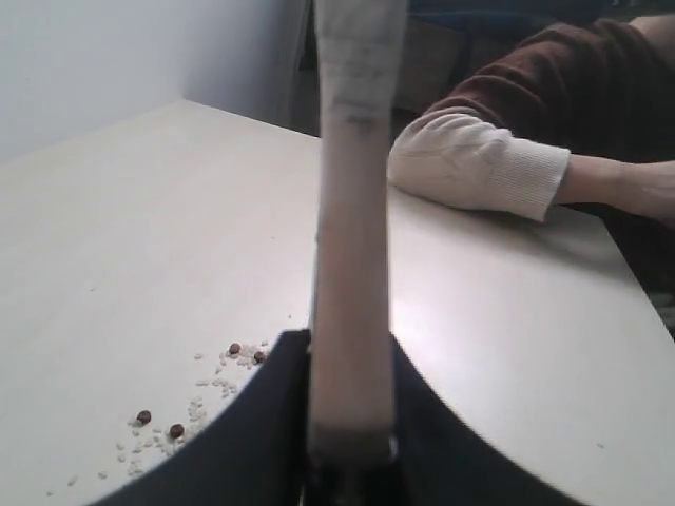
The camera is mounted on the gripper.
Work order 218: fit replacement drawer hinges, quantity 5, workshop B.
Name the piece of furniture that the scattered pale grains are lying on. Table
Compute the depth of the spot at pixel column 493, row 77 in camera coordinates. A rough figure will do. 28 inches
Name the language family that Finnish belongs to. The Uralic family
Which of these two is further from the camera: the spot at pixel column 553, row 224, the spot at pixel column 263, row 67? the spot at pixel column 263, row 67
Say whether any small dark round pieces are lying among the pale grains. Yes, there are some.
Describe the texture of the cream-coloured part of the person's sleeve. It has a knitted texture with fine ribbing.
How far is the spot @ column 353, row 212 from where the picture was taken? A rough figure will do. 3 inches
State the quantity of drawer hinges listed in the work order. The work order lists 5 drawer hinges.
